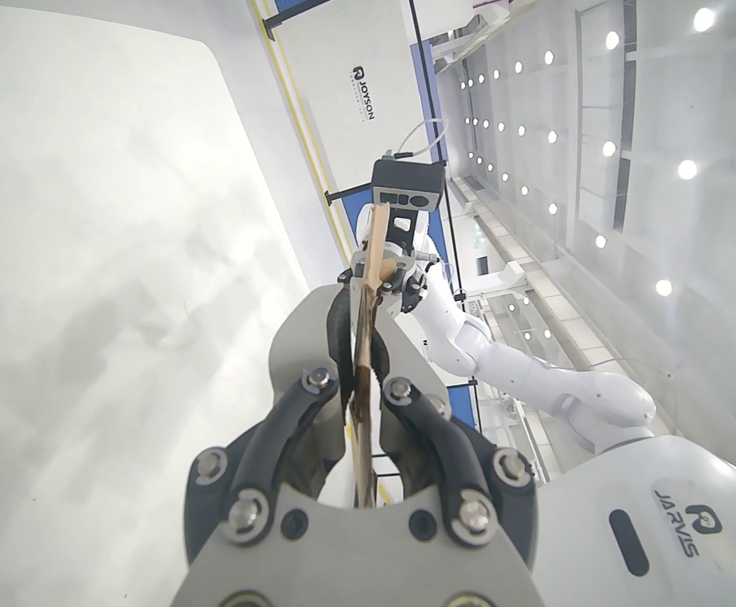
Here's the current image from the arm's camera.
Estimate how far from the lens pixel <312, 414> is. (in m)
0.083 m.
Distance of pixel <296, 70> from the lens (m)?
2.548 m.
How far back from the lens is pixel <563, 528> (m)?
0.356 m.
Based on this photo, what's the distance between pixel <457, 39> and pixel <563, 528> (m)?
6.854 m.
What is the depth value of pixel <187, 194> (m)?
0.375 m.
Tell me how far into the scene pixel <558, 284> sits, measured from the camera. (in m)
5.719 m.
